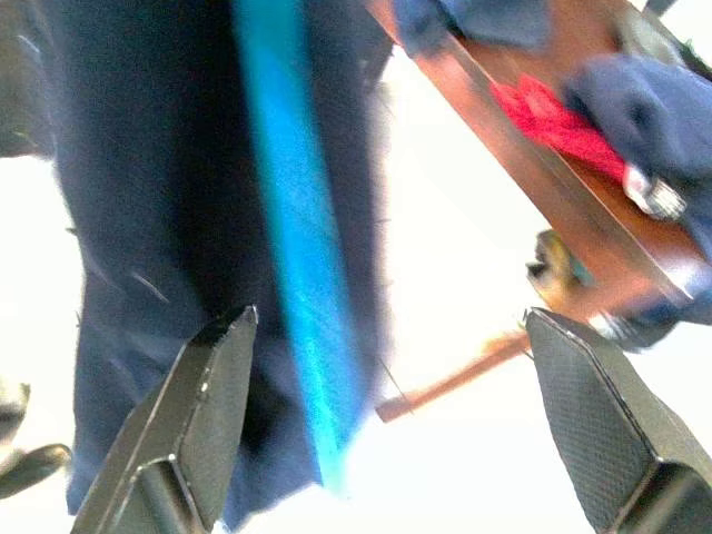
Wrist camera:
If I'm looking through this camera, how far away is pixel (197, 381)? 0.076 m
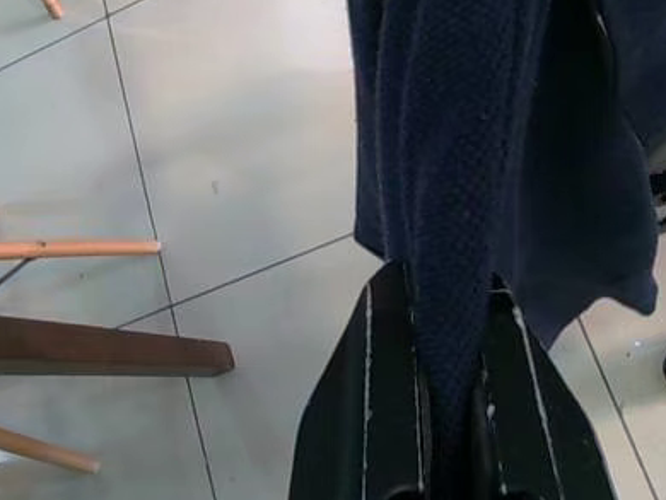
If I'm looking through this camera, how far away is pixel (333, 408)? 0.074 m
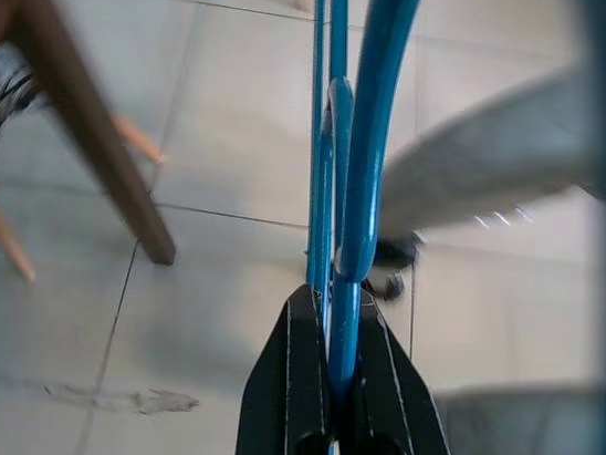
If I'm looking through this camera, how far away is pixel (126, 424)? 0.794 m
